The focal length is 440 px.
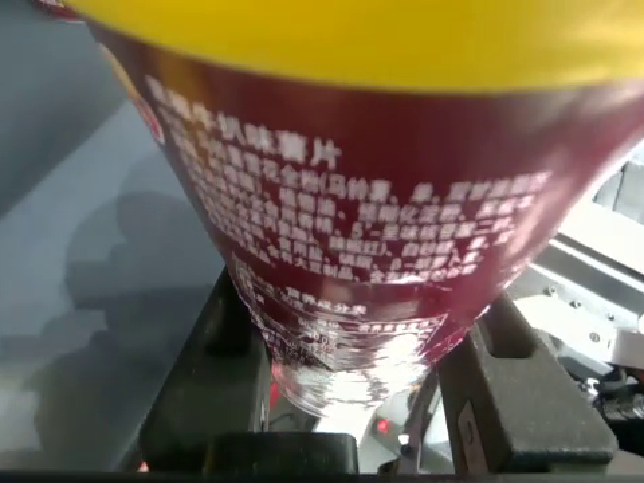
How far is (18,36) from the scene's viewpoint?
24.6 centimetres

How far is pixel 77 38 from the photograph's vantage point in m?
0.256

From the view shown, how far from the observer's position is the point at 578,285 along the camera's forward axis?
0.418 metres

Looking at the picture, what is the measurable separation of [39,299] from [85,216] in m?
0.044

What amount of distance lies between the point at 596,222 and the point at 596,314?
3.47 inches

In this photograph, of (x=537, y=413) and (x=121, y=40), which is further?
(x=537, y=413)

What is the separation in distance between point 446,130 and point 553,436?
0.194 feet

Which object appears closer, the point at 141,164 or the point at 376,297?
the point at 376,297

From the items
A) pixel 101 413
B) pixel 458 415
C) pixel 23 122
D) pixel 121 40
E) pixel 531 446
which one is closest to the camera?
pixel 121 40

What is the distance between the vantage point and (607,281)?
0.410m

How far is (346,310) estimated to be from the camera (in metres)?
0.061

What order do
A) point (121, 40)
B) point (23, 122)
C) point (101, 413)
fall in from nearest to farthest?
point (121, 40) < point (101, 413) < point (23, 122)

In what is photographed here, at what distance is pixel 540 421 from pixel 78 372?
177 millimetres

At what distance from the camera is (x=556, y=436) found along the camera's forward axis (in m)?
0.070

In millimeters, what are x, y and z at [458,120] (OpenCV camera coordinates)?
(11, -10, 35)

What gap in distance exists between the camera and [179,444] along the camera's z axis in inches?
2.72

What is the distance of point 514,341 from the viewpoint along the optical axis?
0.285 ft

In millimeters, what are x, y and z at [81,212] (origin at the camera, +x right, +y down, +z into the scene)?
(-117, -14, 210)

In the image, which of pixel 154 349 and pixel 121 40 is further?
pixel 154 349

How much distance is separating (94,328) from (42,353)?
0.022 m

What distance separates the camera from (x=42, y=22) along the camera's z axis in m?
0.255

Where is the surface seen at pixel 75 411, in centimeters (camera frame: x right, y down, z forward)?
(-10.0, 6.9, 17.4)

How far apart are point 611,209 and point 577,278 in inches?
3.29
